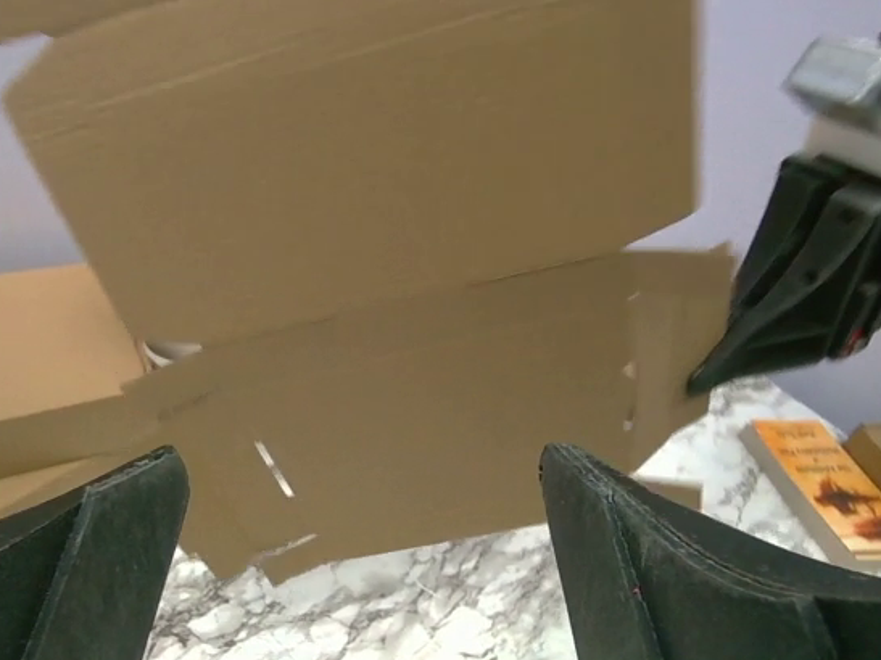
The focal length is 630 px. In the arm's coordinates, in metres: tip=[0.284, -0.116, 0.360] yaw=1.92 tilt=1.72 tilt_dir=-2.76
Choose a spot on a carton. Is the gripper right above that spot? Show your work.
Carton: pixel (376, 193)
Going straight down, the gripper lands: below the picture
Error right in the picture ~ -0.001 m
Error up in the picture ~ 0.119 m
Picture right, in the arm's axes = (cos(yaw), sin(yaw)) = (cos(1.92), sin(1.92)) = (-0.342, 0.940)
Picture up, in the arm's axes = (-sin(yaw), cos(yaw)) = (-0.940, -0.342)
Move = error right * picture right + error up * picture up = -0.001 * (-0.342, 0.940) + 0.119 * (-0.940, -0.342) = (-0.112, -0.042) m
Goal = tip + move = (0.284, -0.116) + (-0.112, -0.042) = (0.172, -0.158) m
Distance to move = sqrt((-0.112)**2 + (-0.042)**2) = 0.120 m
Lined up (within 0.02 m)? 0.120 >= 0.02, so no
